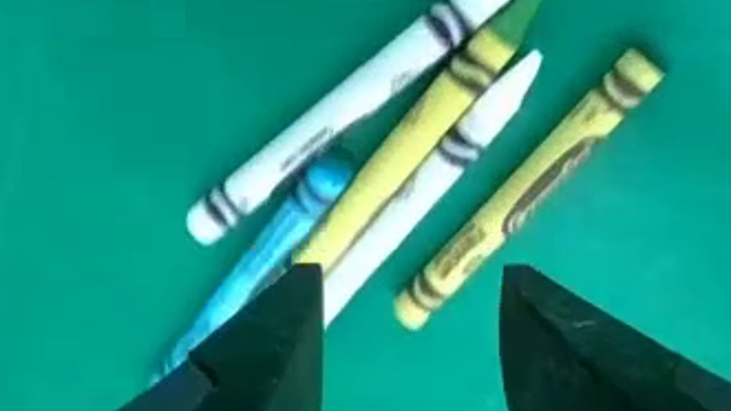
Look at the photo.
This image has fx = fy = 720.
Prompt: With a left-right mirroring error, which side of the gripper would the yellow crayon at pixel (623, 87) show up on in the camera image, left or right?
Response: left

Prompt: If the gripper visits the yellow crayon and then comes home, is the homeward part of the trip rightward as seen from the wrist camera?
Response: no

